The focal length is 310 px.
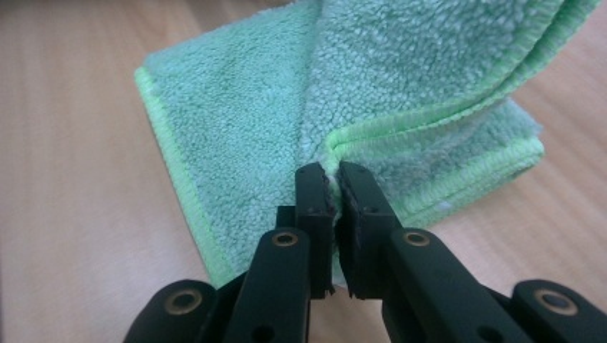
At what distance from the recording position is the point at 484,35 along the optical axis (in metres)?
0.084

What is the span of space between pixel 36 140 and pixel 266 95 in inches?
4.82

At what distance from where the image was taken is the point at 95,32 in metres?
0.182

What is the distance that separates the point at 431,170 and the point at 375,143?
19 millimetres

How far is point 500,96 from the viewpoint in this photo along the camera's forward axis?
92 mm

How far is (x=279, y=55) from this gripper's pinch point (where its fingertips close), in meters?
0.058

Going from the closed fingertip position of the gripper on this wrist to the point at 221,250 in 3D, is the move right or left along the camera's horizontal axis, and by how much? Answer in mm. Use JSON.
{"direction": "left", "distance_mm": 34}

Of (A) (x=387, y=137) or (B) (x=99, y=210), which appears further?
(B) (x=99, y=210)

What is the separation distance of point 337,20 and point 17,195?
0.512 ft

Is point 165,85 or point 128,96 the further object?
point 128,96

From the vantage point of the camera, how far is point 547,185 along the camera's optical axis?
0.380 ft

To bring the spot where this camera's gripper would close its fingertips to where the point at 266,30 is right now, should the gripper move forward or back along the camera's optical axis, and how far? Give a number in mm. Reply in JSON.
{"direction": "forward", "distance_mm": 21}

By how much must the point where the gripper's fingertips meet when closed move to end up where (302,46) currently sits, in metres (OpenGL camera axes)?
(-0.009, 0.057, -0.013)

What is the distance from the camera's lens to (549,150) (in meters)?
0.121

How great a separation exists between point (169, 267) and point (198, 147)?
0.155 feet

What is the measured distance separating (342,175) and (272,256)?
37 millimetres

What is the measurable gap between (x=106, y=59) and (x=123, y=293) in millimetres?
128

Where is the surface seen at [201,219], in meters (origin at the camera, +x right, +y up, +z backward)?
(-0.034, -0.016, -0.102)

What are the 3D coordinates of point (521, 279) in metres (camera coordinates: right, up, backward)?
(0.073, -0.036, -0.104)

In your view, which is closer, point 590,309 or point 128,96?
point 590,309

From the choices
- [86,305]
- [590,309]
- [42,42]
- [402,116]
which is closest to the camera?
[590,309]

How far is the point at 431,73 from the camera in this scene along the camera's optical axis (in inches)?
3.70

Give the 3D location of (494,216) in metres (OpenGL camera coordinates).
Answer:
(0.070, -0.017, -0.113)

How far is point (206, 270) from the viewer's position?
97 mm

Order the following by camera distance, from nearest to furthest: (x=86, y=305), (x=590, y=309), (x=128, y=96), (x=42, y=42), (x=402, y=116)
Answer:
1. (x=590, y=309)
2. (x=402, y=116)
3. (x=86, y=305)
4. (x=128, y=96)
5. (x=42, y=42)

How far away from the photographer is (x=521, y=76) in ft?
0.295

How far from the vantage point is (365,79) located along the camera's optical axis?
99 mm
